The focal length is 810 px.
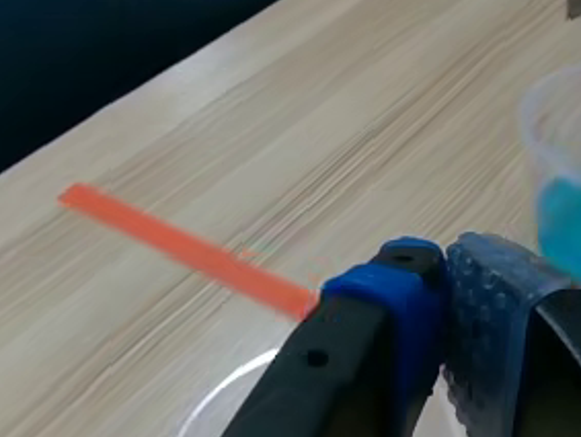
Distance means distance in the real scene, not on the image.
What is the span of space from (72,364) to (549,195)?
0.26 meters

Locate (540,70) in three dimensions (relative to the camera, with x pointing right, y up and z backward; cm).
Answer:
(17.9, 10.6, -56.3)

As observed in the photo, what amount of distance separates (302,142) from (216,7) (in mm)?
254

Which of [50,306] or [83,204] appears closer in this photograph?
[50,306]

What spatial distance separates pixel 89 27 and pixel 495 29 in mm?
339

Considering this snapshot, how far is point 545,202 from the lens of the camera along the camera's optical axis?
0.37 metres

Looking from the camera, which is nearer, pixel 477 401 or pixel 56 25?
pixel 477 401

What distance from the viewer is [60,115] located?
2.266 feet

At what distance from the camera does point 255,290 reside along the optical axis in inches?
17.52

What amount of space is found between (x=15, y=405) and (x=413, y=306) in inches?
14.29

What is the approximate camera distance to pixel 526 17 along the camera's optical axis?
0.63 meters

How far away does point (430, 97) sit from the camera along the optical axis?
0.56 metres

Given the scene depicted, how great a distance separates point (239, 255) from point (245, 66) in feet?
0.76

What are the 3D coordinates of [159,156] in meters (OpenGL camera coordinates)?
(-0.089, 0.042, -0.570)

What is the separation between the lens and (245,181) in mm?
527

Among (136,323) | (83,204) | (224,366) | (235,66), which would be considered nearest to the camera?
(224,366)

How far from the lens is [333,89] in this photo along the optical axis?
600 mm

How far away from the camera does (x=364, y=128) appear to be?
1.801ft

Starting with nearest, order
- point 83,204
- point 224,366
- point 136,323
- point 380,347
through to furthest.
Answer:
point 380,347 < point 224,366 < point 136,323 < point 83,204

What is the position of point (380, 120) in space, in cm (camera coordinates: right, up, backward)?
(6.3, 6.8, -55.4)

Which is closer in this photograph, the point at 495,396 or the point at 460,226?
the point at 495,396

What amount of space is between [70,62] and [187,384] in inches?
15.17

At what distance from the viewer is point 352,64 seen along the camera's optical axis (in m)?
0.62
